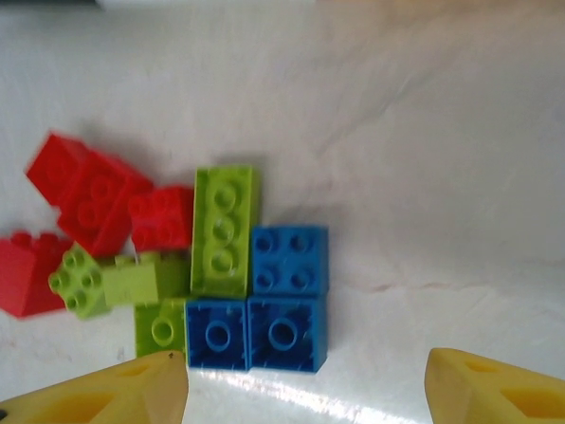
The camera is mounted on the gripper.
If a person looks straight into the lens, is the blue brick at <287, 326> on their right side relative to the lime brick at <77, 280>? no
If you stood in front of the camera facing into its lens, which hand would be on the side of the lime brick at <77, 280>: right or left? right
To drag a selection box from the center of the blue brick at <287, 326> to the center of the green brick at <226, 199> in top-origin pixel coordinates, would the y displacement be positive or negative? negative
